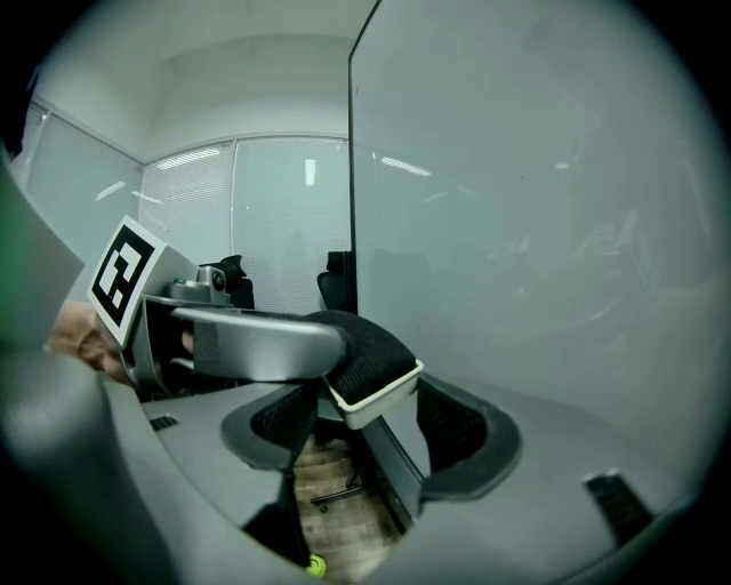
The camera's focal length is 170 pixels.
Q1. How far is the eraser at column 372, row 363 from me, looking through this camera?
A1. Roughly 10 centimeters from the viewpoint.

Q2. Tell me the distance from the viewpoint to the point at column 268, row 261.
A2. About 111 centimeters.

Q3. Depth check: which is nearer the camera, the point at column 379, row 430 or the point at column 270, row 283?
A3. Looks like the point at column 379, row 430.

